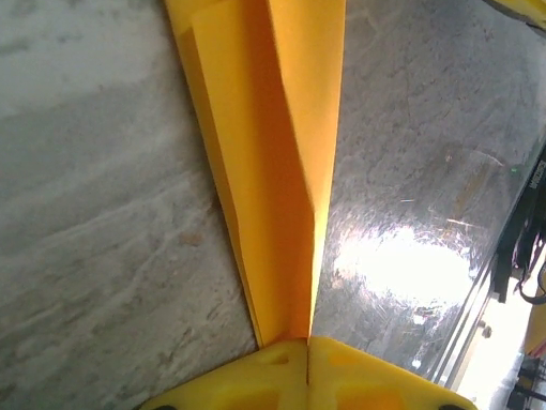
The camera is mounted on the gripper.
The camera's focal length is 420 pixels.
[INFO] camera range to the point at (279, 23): 6.4 centimeters
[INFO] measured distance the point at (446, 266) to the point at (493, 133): 7.3 centimeters
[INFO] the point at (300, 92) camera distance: 7.1 centimeters
